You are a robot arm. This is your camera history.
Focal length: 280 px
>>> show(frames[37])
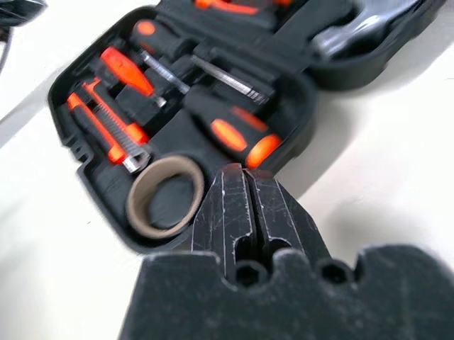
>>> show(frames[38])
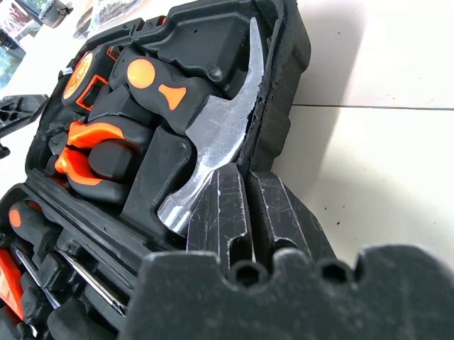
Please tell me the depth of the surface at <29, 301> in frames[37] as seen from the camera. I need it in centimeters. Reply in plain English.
The surface at <29, 301> in frames[37] lies at roughly 21.4 centimetres from the camera.
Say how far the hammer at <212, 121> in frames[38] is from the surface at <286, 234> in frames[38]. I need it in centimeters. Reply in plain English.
As the crow flies, the hammer at <212, 121> in frames[38] to the surface at <286, 234> in frames[38] is 7.1 centimetres.
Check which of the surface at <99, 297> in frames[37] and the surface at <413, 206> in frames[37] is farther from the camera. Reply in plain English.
Of the surface at <99, 297> in frames[37] and the surface at <413, 206> in frames[37], the more distant from the viewpoint is the surface at <99, 297> in frames[37].
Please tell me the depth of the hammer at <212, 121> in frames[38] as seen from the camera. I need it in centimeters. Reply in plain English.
The z-distance from the camera to the hammer at <212, 121> in frames[38] is 12.3 centimetres.
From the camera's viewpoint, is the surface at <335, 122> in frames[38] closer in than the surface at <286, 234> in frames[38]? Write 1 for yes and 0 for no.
0
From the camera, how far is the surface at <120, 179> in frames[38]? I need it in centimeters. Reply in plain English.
From where the picture was taken, the surface at <120, 179> in frames[38] is about 16.9 centimetres away.
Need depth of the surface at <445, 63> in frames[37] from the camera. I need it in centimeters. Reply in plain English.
Measured from the camera, the surface at <445, 63> in frames[37] is 17.8 centimetres away.
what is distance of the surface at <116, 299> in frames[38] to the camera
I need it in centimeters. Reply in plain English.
The distance from the camera to the surface at <116, 299> in frames[38] comes out to 13.1 centimetres.
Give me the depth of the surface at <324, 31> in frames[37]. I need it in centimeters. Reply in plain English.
The camera sees the surface at <324, 31> in frames[37] at a depth of 19.0 centimetres.
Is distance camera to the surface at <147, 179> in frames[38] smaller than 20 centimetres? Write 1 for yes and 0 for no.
1
